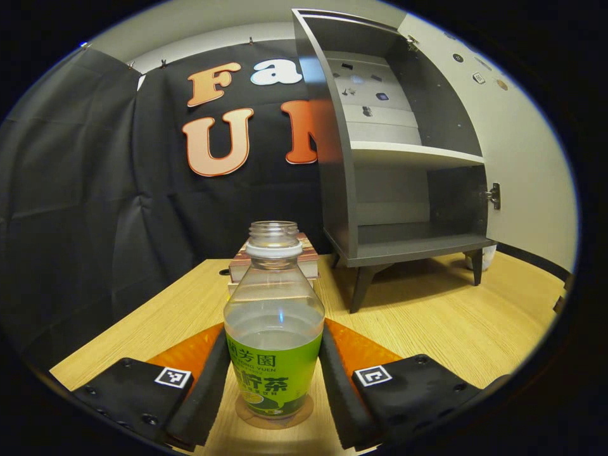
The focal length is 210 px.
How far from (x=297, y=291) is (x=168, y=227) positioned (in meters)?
0.89

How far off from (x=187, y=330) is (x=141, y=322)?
119 mm

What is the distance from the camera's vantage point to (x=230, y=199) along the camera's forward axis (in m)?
0.74

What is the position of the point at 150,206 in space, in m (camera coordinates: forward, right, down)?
(0.686, -0.655, -0.112)

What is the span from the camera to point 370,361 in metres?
0.08

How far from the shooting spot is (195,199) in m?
0.73

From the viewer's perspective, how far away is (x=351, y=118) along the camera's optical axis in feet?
1.80

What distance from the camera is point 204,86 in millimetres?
650

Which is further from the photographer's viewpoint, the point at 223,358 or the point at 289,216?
the point at 289,216

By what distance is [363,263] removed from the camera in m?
0.32

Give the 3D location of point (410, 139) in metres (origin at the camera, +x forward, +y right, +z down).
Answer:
(0.561, 0.377, -0.338)

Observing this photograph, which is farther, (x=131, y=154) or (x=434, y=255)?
(x=131, y=154)

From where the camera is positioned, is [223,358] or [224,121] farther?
[224,121]

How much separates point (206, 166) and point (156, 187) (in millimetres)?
262

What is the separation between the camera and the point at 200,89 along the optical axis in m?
0.65

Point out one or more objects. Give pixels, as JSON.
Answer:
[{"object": "coaster", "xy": [279, 425]}, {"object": "table", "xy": [438, 317]}]

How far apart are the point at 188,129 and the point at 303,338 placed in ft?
3.10

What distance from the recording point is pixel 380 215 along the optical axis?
57.6 centimetres
